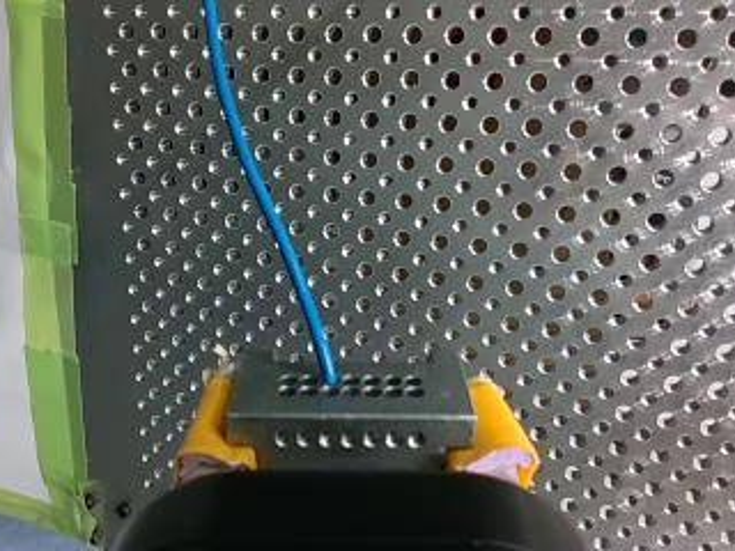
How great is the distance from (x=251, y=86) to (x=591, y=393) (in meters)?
0.233

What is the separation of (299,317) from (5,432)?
25.1 centimetres

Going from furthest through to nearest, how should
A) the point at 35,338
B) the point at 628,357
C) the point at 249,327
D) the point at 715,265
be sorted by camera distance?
1. the point at 35,338
2. the point at 249,327
3. the point at 628,357
4. the point at 715,265

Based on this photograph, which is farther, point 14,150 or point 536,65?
point 14,150

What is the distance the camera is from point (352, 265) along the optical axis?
369 mm

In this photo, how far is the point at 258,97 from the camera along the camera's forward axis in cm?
36.1

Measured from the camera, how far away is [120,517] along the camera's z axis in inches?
18.37

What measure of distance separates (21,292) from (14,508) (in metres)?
0.173

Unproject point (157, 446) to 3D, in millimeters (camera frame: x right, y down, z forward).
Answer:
(-137, 111, 443)

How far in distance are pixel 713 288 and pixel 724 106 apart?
8.0 cm

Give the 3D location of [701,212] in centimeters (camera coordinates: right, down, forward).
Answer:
(14.8, -2.8, 31.4)

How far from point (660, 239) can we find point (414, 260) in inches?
4.54

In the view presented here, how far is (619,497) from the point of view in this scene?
0.358m

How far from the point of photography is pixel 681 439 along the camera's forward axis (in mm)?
345

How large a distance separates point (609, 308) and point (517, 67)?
12.1 cm

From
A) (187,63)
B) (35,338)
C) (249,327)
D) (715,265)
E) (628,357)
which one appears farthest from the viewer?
(35,338)

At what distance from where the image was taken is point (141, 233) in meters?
0.403

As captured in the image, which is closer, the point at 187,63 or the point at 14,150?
the point at 187,63

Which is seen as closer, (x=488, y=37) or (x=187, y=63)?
(x=488, y=37)

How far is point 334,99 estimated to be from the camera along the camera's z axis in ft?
1.147

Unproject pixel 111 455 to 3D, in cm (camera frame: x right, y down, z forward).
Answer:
(-17.1, 12.1, 45.5)

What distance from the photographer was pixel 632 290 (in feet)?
1.084

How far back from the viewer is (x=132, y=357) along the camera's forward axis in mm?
429
